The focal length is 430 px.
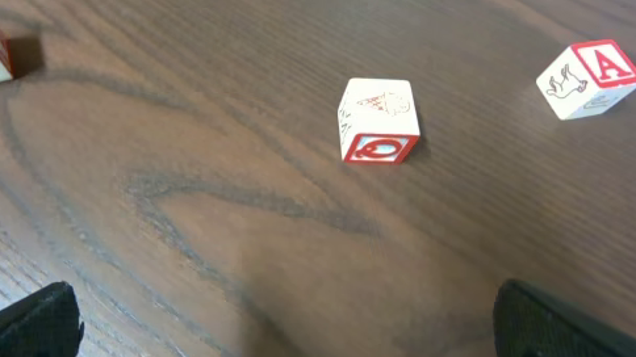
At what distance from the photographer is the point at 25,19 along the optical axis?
0.22 meters

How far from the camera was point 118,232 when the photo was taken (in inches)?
7.09

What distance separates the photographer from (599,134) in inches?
9.79

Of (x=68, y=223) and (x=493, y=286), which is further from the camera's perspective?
(x=493, y=286)

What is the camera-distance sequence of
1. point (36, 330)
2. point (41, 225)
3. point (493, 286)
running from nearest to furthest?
point (36, 330) → point (41, 225) → point (493, 286)

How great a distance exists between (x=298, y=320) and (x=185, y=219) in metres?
0.07

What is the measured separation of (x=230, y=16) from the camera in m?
0.24

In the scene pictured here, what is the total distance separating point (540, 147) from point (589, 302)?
0.08 metres

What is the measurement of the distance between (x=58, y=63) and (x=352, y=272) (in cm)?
18.3

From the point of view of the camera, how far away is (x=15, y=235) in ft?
0.56

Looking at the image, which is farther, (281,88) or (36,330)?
(281,88)

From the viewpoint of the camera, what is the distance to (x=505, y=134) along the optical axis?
0.24m

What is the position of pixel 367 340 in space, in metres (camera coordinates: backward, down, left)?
(-0.180, 0.066, -0.020)

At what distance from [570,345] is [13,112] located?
0.23m

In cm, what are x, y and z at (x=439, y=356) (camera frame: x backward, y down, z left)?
(-18.3, 7.3, -4.9)

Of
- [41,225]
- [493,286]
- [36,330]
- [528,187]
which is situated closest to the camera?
[36,330]

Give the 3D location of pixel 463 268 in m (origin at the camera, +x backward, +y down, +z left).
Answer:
(-0.201, 0.040, -0.065)

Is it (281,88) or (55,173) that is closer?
(55,173)

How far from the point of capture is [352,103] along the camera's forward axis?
0.642 feet

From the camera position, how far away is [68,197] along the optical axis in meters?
0.18

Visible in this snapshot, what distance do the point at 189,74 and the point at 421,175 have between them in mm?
131

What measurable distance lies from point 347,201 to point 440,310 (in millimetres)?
62

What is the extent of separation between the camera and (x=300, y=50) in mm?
240
